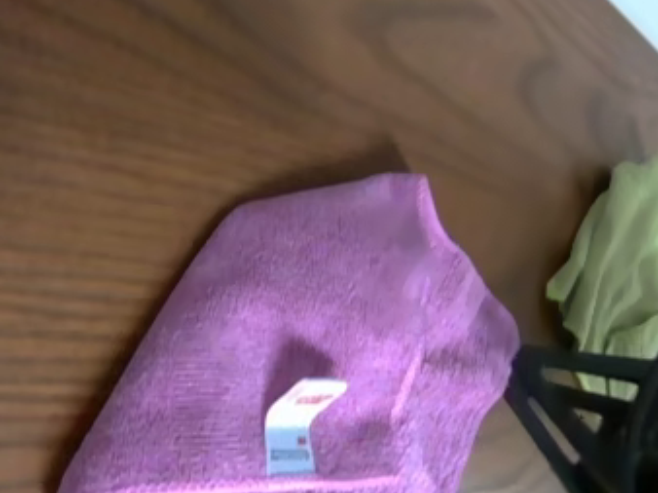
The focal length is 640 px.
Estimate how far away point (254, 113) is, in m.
0.23
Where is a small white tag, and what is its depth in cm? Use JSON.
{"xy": [294, 410], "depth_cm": 20.6}
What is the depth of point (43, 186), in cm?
18.3
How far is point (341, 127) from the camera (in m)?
0.27
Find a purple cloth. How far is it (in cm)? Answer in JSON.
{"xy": [329, 291], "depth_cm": 21.7}
